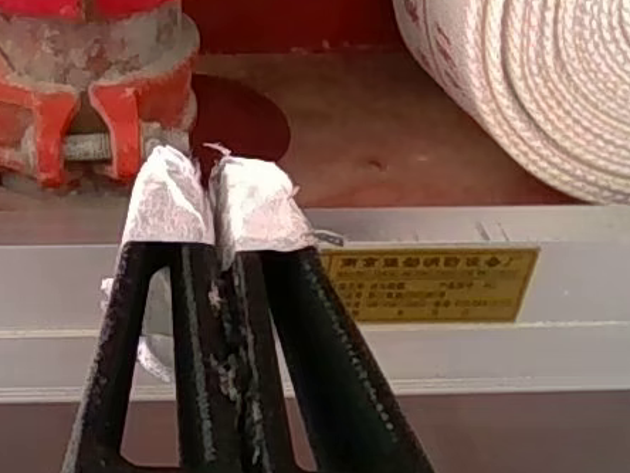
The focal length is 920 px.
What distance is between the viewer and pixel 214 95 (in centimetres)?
39.7

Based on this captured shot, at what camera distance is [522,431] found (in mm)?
384

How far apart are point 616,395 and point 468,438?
0.057m

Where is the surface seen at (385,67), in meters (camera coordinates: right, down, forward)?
(0.030, -0.078, 0.434)

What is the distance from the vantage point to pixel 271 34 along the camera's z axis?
1.416ft

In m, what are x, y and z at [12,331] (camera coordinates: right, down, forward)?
(-0.103, 0.033, 0.301)

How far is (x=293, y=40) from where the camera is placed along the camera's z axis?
43.6cm

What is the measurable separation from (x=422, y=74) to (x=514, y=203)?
0.105 m

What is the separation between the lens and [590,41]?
0.322m

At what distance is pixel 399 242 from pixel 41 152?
122 mm

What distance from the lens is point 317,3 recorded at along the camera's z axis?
0.426m

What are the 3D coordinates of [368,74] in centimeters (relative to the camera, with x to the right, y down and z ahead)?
(2.2, -7.4, 42.8)

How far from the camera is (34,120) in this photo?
0.302m

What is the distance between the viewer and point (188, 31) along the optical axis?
1.097 feet

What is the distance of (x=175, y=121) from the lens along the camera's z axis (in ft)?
1.085
